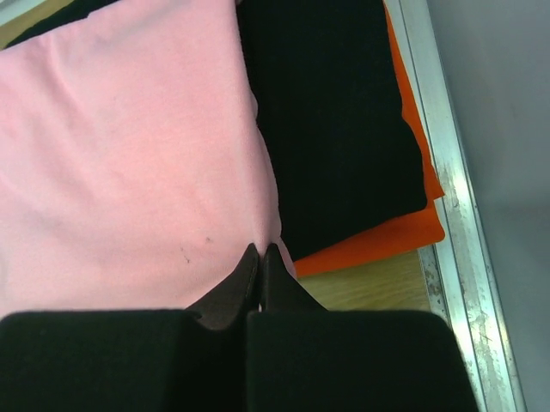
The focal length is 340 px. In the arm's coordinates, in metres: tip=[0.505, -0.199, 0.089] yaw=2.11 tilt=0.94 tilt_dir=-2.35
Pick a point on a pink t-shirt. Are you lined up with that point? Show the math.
Pink t-shirt: pixel (129, 154)
Going straight down, the gripper lands at: (293, 244)
Offset right in the image ≈ -0.093 m
Offset up in the image ≈ 0.052 m
Image right, in the arm's axes = (cos(yaw), sin(yaw)) = (cos(2.11), sin(2.11)) = (-0.513, 0.858)
Image up, in the arm's axes = (-sin(yaw), cos(yaw)) = (-0.858, -0.513)
Move = offset right × image right + offset up × image up = -0.093 × (-0.513, 0.858) + 0.052 × (-0.858, -0.513) = (0.003, -0.106) m
Target = tip + move = (0.505, -0.199) + (0.003, -0.106) = (0.508, -0.305) m
Length of the move = √(0.003² + (-0.106)²) = 0.106 m
Lined up (within 0.02 m)? 0.106 ≥ 0.02, so no
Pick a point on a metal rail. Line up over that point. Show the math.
Metal rail: pixel (447, 172)
Going straight down, the gripper lands at: (293, 244)
Offset right in the image ≈ 0.086 m
Offset up in the image ≈ 0.043 m
Image right, in the arm's axes = (cos(yaw), sin(yaw)) = (cos(2.11), sin(2.11)) = (-0.513, 0.858)
Image up, in the arm's axes = (-sin(yaw), cos(yaw)) = (-0.858, -0.513)
Move = offset right × image right + offset up × image up = 0.086 × (-0.513, 0.858) + 0.043 × (-0.858, -0.513) = (-0.081, 0.052) m
Target = tip + move = (0.505, -0.199) + (-0.081, 0.052) = (0.424, -0.147) m
Length of the move = √((-0.081)² + 0.052²) = 0.096 m
Lined up before moving (within 0.02 m)? 0.096 ≥ 0.02, so no
